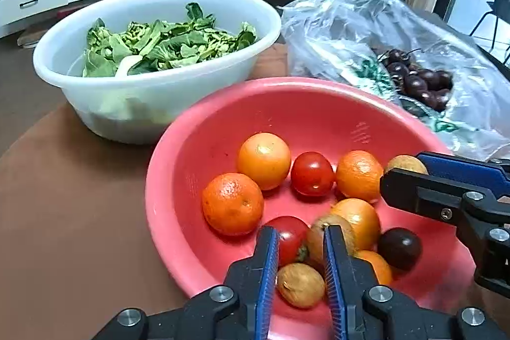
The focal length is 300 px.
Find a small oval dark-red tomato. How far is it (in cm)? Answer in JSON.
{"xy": [313, 177], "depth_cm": 20.8}
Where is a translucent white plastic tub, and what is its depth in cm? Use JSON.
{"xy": [135, 108], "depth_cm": 18.7}
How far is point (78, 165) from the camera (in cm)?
20.4
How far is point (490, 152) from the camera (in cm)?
25.8
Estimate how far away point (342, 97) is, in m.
0.23
